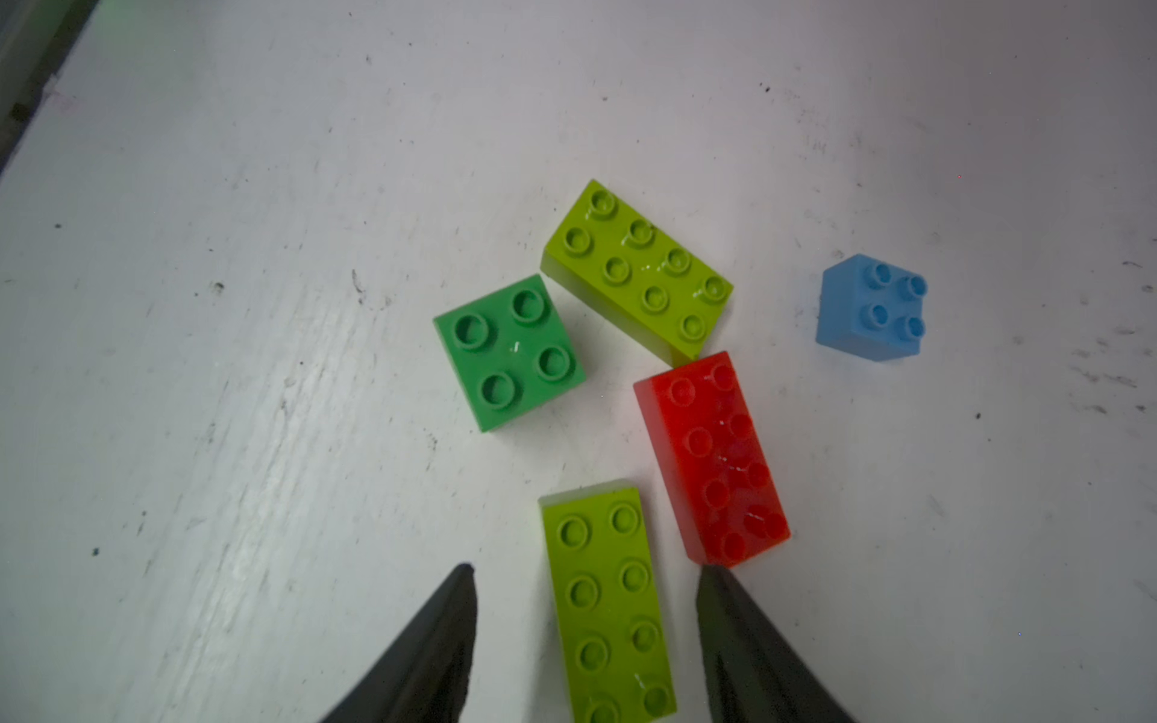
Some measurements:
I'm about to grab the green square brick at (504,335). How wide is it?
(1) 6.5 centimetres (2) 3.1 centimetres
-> (2) 3.1 centimetres
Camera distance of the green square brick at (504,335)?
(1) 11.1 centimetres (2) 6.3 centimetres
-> (1) 11.1 centimetres
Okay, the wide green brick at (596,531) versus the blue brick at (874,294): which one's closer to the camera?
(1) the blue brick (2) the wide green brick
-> (2) the wide green brick
